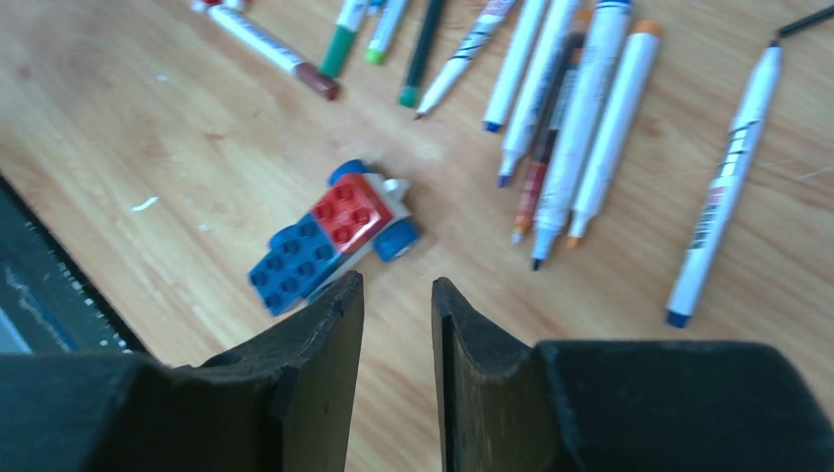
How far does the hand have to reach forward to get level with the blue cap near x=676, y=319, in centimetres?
1.5cm
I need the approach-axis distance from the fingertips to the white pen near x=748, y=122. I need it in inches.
3.0in
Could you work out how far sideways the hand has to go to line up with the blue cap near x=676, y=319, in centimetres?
13.2cm to the right
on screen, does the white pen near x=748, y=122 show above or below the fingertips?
above
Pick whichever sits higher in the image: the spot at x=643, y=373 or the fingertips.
the fingertips
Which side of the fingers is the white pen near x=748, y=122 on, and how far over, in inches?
6.1in to the right
